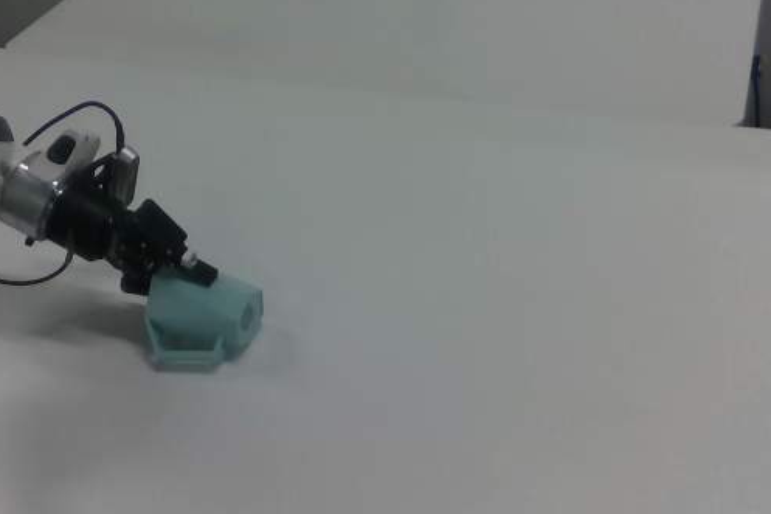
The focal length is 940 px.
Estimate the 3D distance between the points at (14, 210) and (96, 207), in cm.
8.7
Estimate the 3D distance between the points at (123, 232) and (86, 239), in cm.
3.9
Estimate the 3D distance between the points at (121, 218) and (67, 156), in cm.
8.9
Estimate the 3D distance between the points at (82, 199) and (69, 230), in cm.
3.5
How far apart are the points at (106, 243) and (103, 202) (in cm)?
4.7
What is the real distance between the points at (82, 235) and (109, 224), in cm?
2.9
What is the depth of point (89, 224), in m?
0.975
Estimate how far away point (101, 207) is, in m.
0.983
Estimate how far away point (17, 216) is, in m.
0.987
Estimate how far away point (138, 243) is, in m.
0.980
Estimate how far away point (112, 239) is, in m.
0.996
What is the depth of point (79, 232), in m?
0.976
